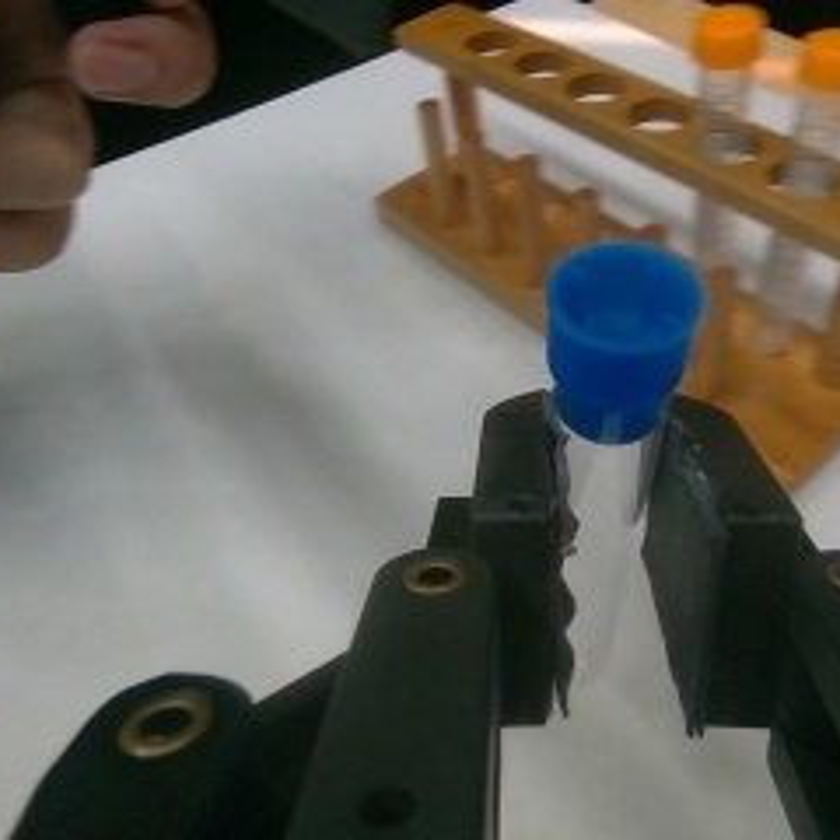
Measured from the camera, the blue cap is 6.8cm away.
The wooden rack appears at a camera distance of 31.9cm.
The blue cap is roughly 1.3cm across.
